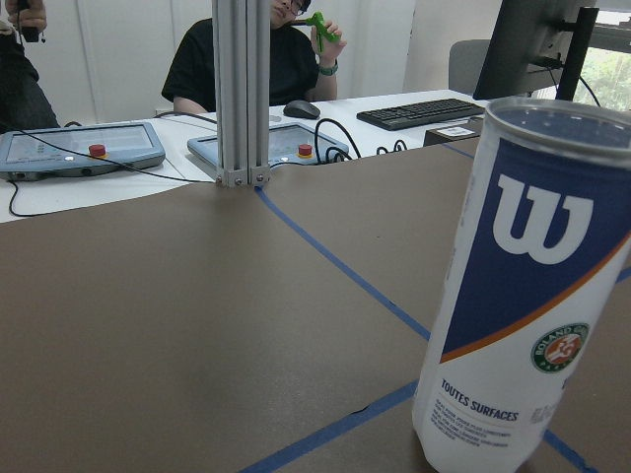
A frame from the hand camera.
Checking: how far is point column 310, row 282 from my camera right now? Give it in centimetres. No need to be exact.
45
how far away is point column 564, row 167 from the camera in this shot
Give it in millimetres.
169
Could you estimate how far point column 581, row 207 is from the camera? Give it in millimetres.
173
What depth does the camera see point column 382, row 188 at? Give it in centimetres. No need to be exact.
65
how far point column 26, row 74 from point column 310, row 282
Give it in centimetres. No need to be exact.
118
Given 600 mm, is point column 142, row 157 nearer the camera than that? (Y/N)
N
